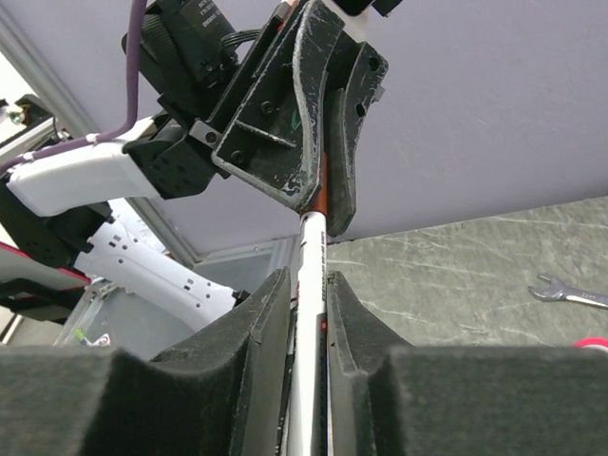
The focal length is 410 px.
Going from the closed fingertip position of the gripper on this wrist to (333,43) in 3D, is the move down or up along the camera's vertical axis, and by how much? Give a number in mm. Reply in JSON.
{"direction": "up", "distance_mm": 114}

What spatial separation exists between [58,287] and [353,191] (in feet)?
3.81

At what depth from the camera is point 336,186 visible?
17.4 centimetres

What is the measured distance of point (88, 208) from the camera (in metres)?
0.50

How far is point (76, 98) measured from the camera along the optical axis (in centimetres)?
70.5

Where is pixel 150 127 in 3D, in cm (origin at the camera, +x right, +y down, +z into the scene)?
(-13.1, -8.6, 35.9)

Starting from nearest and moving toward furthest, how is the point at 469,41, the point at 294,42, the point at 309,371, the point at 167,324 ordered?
the point at 309,371
the point at 294,42
the point at 469,41
the point at 167,324

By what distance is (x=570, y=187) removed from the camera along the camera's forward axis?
0.69 meters

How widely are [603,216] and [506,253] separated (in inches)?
6.39

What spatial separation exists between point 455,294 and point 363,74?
0.49 meters

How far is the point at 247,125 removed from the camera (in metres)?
0.21

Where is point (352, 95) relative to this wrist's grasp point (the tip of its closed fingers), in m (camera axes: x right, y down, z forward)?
(0.025, -0.088, 0.066)

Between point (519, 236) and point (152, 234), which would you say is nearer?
point (519, 236)

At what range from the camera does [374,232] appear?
2.697ft

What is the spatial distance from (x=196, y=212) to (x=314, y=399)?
31.58 inches

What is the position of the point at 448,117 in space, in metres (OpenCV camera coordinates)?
(0.230, -0.175, 0.640)

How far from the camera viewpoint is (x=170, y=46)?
0.894ft

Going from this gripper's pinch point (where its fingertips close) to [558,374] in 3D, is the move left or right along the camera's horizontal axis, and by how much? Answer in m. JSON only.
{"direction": "right", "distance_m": 0.020}

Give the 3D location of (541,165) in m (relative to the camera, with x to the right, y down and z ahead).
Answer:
(0.403, -0.105, 0.675)

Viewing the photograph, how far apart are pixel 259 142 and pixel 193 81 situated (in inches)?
4.32

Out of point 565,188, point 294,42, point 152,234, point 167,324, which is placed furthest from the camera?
point 152,234

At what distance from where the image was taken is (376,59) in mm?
228

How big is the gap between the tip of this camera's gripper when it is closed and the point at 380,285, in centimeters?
56.9

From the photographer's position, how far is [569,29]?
1.747 ft

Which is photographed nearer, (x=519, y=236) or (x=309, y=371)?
(x=309, y=371)

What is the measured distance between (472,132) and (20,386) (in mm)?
705

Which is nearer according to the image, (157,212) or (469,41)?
(469,41)
